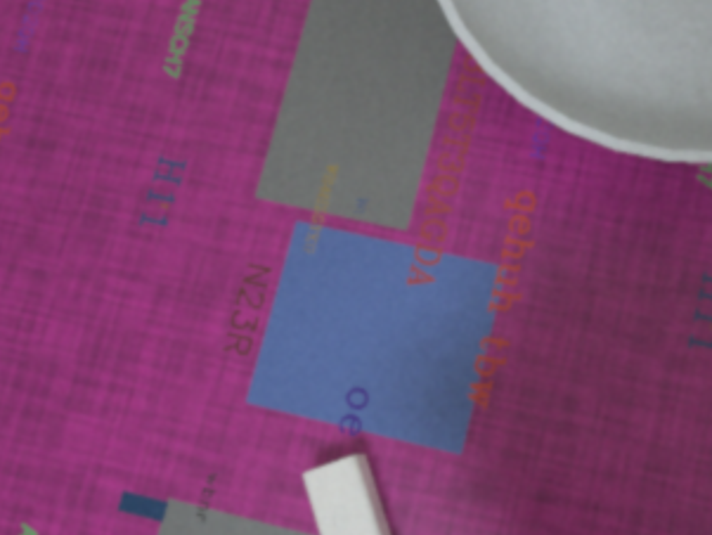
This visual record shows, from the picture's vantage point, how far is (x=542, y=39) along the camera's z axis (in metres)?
0.245

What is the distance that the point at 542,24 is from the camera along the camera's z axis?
24.8 centimetres

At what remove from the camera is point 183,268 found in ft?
0.889

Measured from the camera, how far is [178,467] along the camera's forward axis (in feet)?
0.843

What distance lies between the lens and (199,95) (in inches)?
11.15
